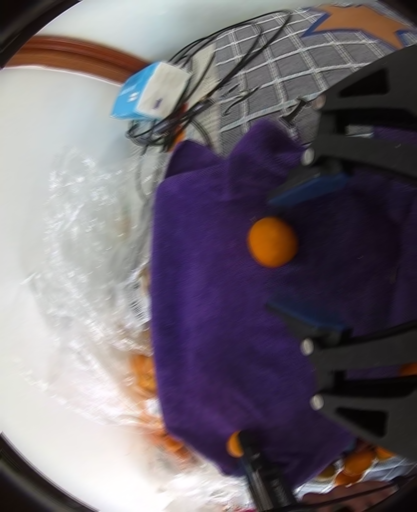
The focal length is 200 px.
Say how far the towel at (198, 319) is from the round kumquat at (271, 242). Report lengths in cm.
Best guess: 11 cm.
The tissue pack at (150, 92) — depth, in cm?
Roughly 18 cm from the viewpoint.
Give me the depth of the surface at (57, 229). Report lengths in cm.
I'd say 17 cm.
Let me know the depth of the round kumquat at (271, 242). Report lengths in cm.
That's 11 cm.
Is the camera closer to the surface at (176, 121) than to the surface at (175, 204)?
no
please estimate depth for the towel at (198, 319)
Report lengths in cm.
Depth: 19 cm.
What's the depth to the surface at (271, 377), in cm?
14 cm.
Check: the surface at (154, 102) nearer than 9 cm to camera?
no
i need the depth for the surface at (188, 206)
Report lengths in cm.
Roughly 17 cm.
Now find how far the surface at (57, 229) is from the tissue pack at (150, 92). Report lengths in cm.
It comes to 21 cm.
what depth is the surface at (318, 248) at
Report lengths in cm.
The camera is 12 cm from the surface at (318, 248).
